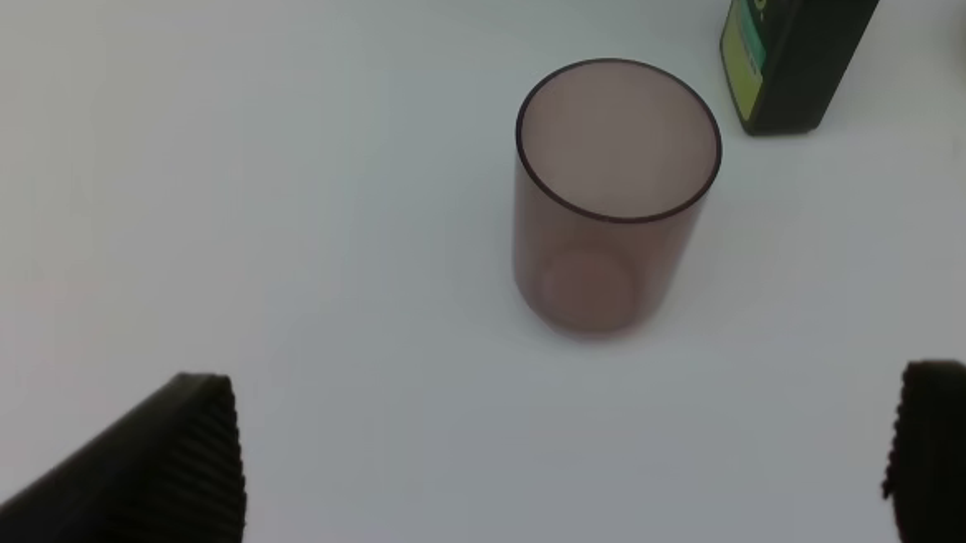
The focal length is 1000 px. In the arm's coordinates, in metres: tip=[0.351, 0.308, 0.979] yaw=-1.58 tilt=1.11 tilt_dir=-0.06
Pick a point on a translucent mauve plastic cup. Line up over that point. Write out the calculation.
Translucent mauve plastic cup: at (619, 141)
Going straight down, the gripper lands: below the image
Error right in the image ≈ 0.047 m
Error up in the image ≈ 0.194 m
Image right, in the arm's axes = (cos(yaw), sin(yaw)) = (cos(-1.58), sin(-1.58)) = (-0.009, -1.000)
Image up, in the arm's axes = (-sin(yaw), cos(yaw)) = (1.000, -0.009)
Move = error right × image right + error up × image up = 0.047 × (-0.009, -1.000) + 0.194 × (1.000, -0.009) = (0.194, -0.049) m
Target = tip + move = (0.351, 0.308) + (0.194, -0.049) = (0.545, 0.259) m
Distance to move = √(0.194² + (-0.049)²) = 0.200 m
Lined up to begin with (within 0.02 m)? 0.200 ≥ 0.02, so no
